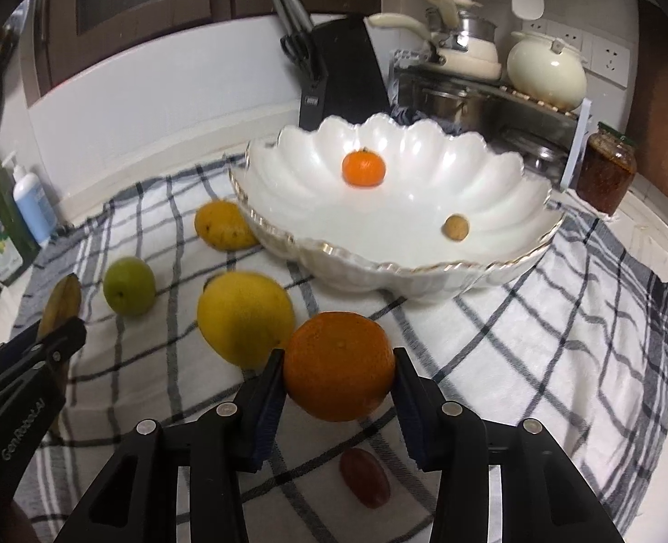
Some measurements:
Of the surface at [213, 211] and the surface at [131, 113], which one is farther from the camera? The surface at [131, 113]
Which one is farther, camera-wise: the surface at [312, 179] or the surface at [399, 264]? The surface at [312, 179]
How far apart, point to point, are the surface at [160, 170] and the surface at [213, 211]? 11.9 inches
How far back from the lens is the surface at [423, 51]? 16.5 inches
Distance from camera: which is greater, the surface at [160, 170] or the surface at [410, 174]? The surface at [160, 170]
